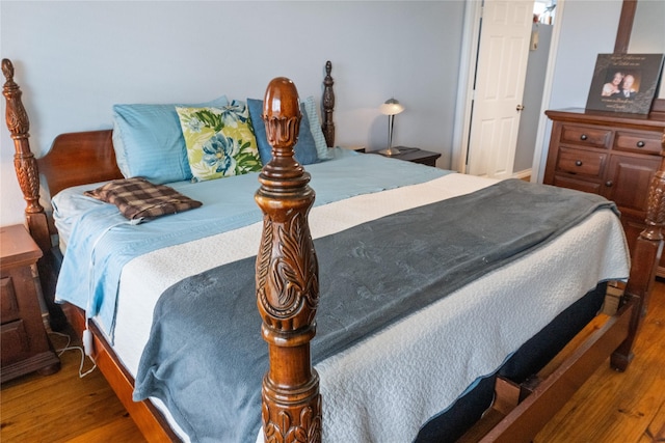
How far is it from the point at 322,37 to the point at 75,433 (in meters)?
2.55

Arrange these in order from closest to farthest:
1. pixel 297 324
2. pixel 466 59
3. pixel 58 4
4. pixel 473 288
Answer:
pixel 297 324 → pixel 473 288 → pixel 58 4 → pixel 466 59

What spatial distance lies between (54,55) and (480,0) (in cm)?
319

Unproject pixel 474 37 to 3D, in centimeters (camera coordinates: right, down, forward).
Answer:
(120, -156, 389)

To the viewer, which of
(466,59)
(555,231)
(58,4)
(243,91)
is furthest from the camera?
(466,59)

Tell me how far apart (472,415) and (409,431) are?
1.26 ft

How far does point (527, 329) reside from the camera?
4.57ft

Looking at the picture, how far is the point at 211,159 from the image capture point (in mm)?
2260

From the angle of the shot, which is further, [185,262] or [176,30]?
[176,30]

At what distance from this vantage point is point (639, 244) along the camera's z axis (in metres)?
1.94

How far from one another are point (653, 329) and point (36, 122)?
3214 mm

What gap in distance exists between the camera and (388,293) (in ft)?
3.92

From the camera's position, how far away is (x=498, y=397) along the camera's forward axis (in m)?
1.36

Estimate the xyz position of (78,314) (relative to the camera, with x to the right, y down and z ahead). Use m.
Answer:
(-1.03, 0.38, 1.88)

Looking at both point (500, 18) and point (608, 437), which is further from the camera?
point (500, 18)

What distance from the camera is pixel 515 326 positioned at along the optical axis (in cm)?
135

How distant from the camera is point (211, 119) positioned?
89.8 inches

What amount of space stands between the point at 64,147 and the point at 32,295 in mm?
721

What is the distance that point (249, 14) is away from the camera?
2656mm

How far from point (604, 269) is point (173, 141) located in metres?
1.99

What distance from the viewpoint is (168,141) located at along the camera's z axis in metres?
2.19

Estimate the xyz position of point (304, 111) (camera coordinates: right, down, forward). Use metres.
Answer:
(-0.17, -0.66, 2.78)

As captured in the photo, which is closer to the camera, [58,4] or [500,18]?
[58,4]
